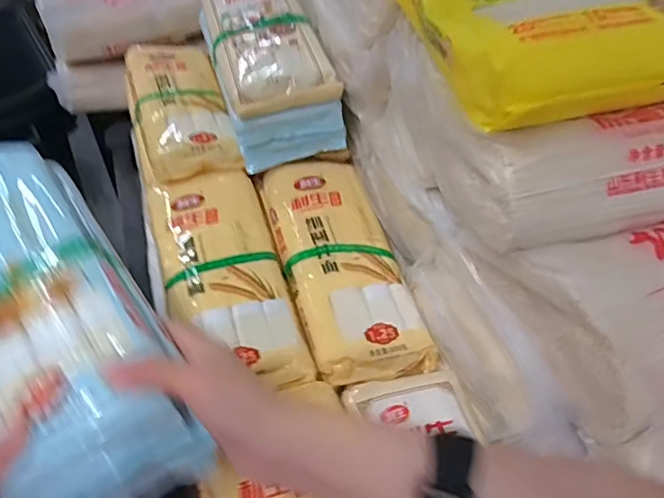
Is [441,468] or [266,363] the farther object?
[266,363]

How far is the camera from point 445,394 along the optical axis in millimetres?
467

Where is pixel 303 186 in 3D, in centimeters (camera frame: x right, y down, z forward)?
(-3.1, -6.6, 58.6)

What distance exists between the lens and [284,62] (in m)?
0.567

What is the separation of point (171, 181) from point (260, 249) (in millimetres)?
134

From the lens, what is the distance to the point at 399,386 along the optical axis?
0.470m

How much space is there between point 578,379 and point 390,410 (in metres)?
0.146

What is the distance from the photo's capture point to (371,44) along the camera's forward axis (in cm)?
52.3

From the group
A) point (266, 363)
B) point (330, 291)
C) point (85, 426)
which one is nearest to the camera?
point (85, 426)

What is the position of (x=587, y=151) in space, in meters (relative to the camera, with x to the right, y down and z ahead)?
(0.168, -0.064, 0.377)

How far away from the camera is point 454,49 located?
1.294ft

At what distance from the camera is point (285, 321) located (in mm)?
488

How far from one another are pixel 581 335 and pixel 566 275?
41 mm

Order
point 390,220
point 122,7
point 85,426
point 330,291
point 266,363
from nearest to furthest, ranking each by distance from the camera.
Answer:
point 85,426
point 266,363
point 330,291
point 390,220
point 122,7

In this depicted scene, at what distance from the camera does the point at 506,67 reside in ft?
1.166

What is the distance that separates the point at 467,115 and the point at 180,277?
291 millimetres

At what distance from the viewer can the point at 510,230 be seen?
1.280ft

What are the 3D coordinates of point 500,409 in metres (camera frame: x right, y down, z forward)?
(0.133, 0.128, 0.438)

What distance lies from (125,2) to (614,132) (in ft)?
2.276

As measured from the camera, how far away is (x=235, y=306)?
1.591 feet

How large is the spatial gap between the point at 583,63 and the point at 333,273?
10.32 inches

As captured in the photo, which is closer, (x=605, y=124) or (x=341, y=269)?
(x=605, y=124)

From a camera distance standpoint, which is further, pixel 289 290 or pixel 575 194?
pixel 289 290
